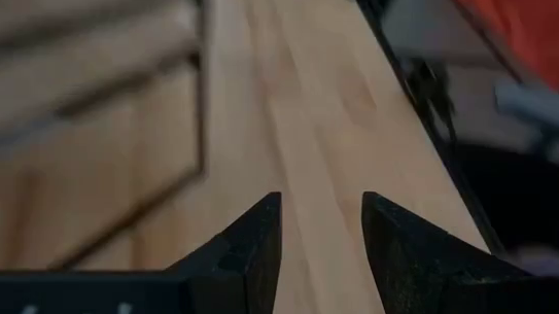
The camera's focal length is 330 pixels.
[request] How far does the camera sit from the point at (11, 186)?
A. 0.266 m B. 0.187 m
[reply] A
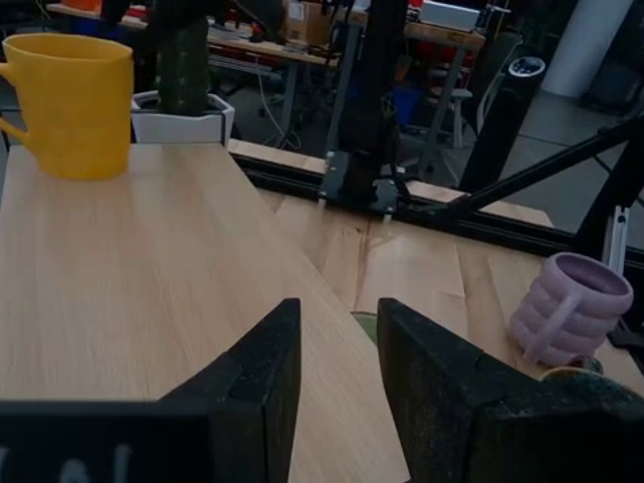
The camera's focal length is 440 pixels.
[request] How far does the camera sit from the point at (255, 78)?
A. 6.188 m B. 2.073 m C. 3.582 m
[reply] C
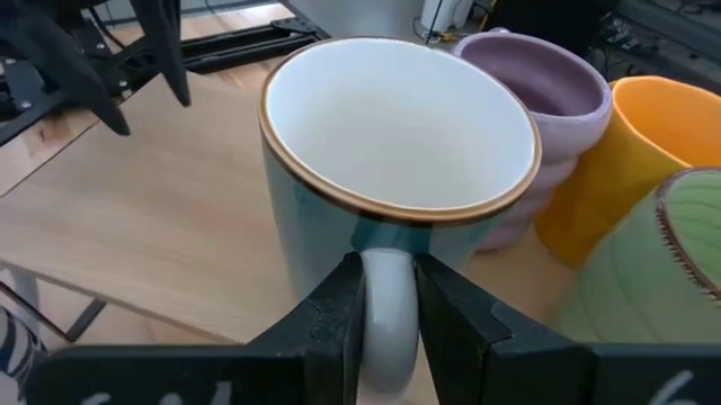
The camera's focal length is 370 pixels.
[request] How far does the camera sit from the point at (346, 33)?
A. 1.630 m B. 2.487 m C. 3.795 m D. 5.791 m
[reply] B
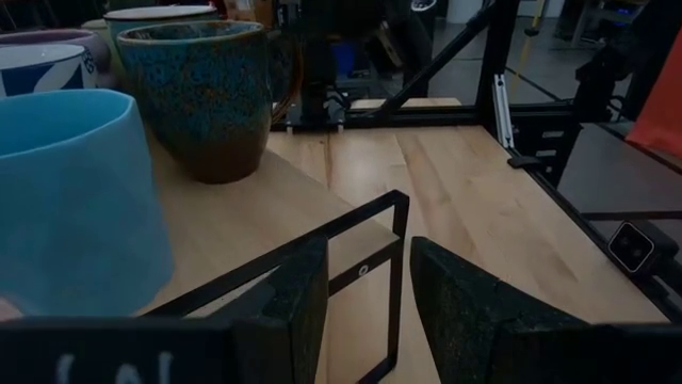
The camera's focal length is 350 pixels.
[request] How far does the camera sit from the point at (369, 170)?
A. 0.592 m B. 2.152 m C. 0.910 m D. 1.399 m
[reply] A
